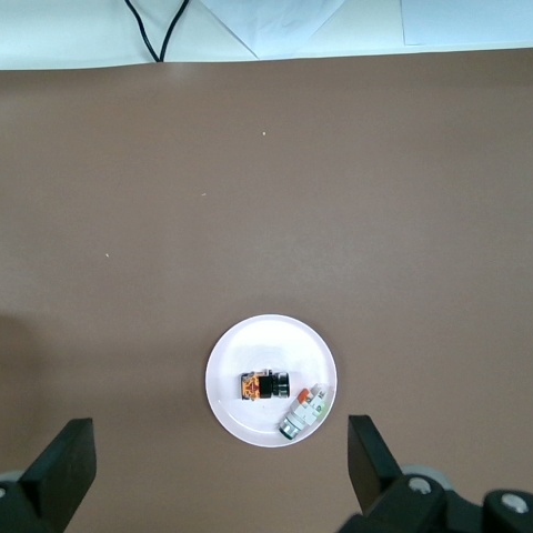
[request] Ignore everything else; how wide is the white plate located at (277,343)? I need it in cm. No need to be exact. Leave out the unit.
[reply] 18
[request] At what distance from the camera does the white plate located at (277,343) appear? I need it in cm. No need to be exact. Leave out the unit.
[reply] 62
